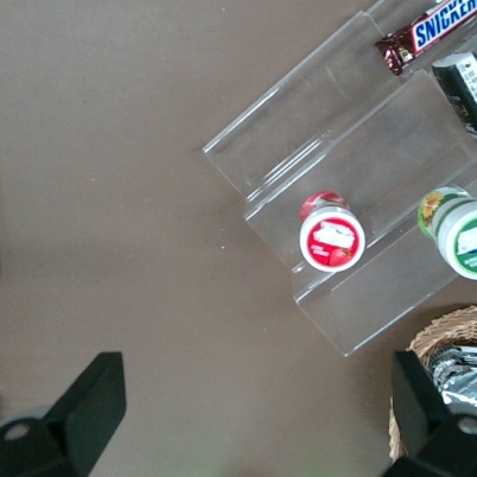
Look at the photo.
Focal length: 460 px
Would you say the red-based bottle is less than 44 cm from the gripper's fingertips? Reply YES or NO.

YES

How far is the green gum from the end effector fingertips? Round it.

22 cm

